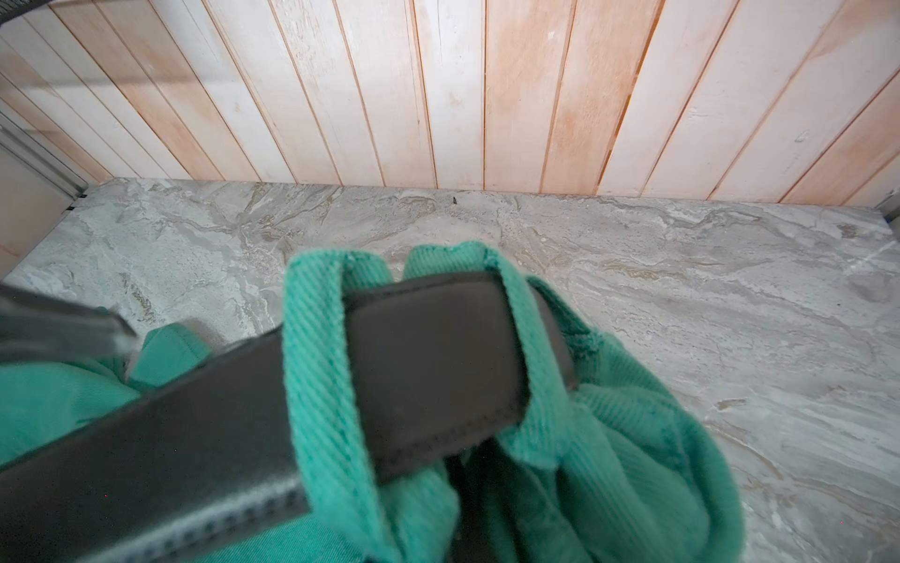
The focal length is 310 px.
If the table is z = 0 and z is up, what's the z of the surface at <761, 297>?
Around 0.0 centimeters.

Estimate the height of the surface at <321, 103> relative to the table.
Around 10.5 centimeters.

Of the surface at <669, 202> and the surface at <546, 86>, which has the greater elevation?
The surface at <546, 86>.

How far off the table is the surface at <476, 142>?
Around 6.0 centimeters.

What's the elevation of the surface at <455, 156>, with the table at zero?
Around 4.1 centimeters.

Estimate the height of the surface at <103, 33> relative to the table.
Around 20.0 centimeters.

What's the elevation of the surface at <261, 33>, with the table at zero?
Around 17.9 centimeters.

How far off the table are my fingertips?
Around 18.9 centimeters.

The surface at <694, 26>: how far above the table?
Around 15.9 centimeters.

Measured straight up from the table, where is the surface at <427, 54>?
Around 14.8 centimeters.

